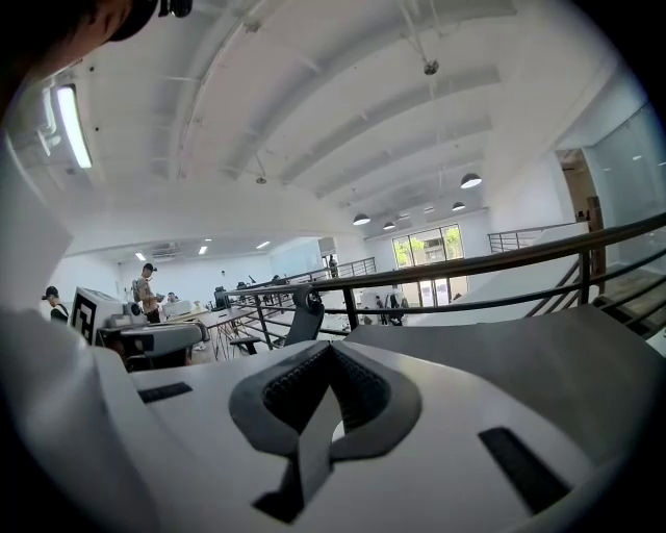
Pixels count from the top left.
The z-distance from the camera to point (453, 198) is 18 feet.
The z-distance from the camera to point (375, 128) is 9 feet.
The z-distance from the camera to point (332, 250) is 21 feet.
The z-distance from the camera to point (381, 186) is 18 feet.
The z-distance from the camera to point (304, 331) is 3 feet.
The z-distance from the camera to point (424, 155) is 12 feet.
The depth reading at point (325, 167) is 14 feet.
